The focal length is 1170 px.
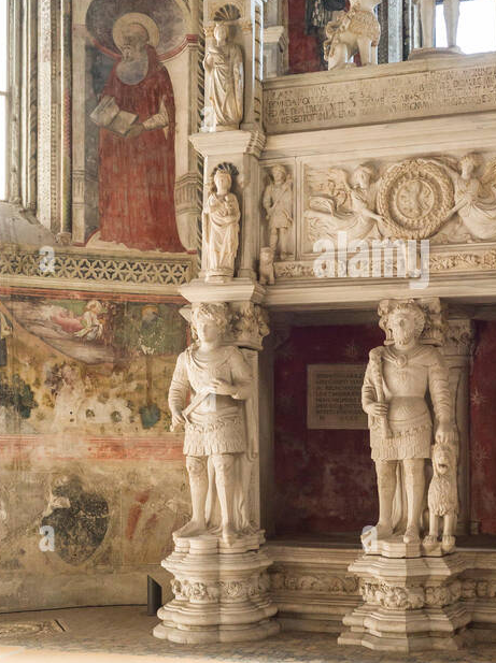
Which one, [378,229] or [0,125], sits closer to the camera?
[378,229]

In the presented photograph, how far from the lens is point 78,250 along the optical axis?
12.9m

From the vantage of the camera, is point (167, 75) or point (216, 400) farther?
point (167, 75)

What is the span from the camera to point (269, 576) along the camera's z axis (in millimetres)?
10783

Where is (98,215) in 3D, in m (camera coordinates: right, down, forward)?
(-1.63, -1.28, 13.11)

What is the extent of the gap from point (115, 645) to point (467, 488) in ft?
11.9

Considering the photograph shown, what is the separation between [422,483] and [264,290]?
2.23m

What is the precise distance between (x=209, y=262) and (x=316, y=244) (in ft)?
3.24

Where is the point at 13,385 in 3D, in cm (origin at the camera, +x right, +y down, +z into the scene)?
(-241, 55, 1247)

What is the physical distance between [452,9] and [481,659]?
19.4ft

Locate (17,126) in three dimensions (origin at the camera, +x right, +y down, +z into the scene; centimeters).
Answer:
(-253, -228, 1326)

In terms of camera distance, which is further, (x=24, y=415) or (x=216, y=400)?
(x=24, y=415)

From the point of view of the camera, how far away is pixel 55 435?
41.3 ft

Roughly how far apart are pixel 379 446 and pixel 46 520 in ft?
13.8

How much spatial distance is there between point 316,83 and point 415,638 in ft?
16.5

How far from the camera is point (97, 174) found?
13.2m

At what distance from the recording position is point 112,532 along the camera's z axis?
41.8ft

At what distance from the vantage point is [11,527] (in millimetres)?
12390

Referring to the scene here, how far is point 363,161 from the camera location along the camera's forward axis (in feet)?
34.2

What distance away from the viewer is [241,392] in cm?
1038

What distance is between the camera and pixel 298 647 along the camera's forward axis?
9.83 m
